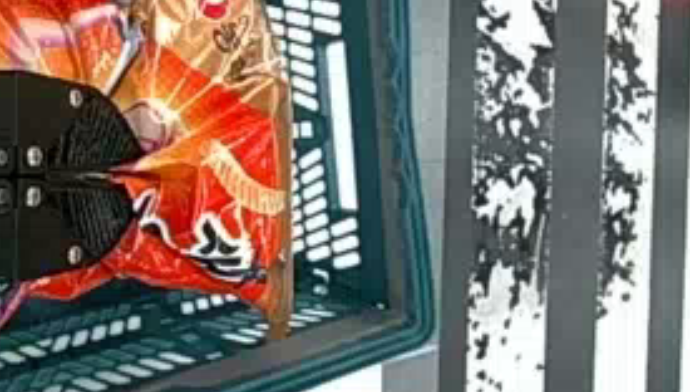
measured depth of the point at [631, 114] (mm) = 2202
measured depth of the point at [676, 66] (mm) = 2414
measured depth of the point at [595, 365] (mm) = 2132
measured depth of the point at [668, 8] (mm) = 2348
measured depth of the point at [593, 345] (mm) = 2117
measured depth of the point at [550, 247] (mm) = 1914
